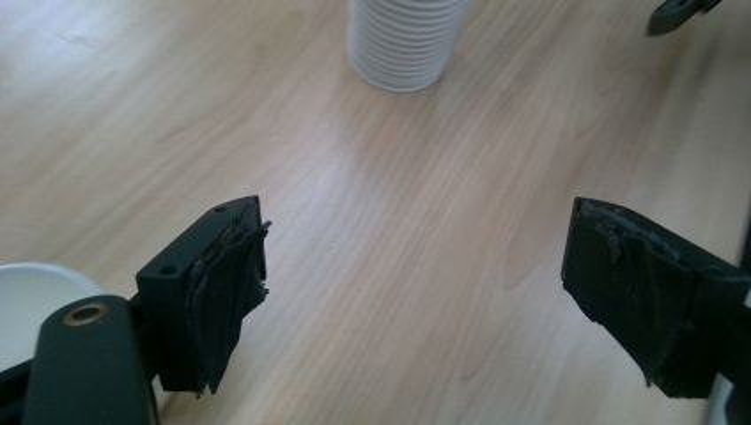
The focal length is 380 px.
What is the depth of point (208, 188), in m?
0.225
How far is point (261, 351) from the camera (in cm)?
19.6
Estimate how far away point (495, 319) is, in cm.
21.5
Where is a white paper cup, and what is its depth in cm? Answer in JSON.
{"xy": [402, 30], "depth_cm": 21.8}
